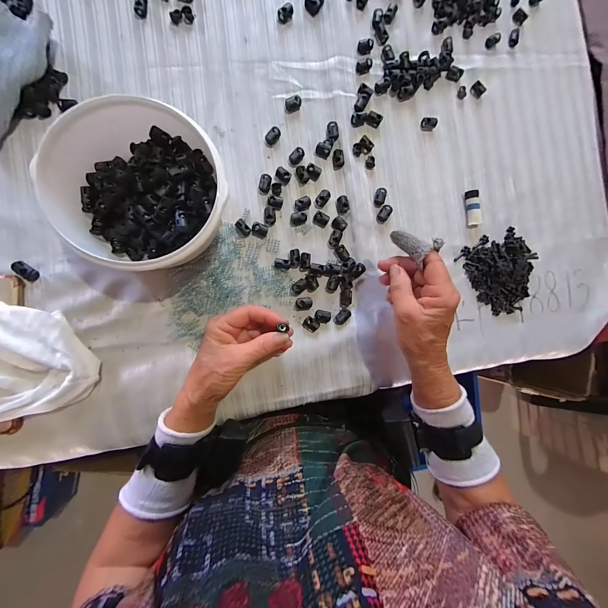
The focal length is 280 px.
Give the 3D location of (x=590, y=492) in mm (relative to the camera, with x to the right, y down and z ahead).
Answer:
(996, 655, 965)

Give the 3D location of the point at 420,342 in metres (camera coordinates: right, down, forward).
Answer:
(0.115, 0.038, 0.275)

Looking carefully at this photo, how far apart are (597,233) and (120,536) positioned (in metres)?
0.716

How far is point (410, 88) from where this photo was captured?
1.226 feet

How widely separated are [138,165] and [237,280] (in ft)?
0.518

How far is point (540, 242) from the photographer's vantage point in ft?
1.332

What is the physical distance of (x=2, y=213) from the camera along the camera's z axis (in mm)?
311

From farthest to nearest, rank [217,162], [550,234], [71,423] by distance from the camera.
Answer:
[550,234]
[71,423]
[217,162]

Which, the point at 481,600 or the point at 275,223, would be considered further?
the point at 275,223

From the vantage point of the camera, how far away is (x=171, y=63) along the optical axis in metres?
0.339

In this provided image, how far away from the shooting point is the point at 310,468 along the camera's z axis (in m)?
0.308

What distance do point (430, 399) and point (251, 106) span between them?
1.339 ft

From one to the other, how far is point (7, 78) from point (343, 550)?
1.775 ft

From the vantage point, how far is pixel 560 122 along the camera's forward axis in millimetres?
426

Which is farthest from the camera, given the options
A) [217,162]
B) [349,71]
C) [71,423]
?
[349,71]

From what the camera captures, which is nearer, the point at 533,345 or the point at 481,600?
the point at 481,600

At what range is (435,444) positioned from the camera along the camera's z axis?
11.83 inches

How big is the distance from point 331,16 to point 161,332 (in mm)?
463

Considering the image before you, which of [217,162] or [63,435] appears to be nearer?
[217,162]

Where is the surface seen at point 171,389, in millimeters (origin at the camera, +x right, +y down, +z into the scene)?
(-156, 100, 325)

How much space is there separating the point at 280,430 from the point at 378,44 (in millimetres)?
539

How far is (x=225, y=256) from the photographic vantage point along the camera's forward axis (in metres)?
0.341

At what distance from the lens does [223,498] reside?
278mm
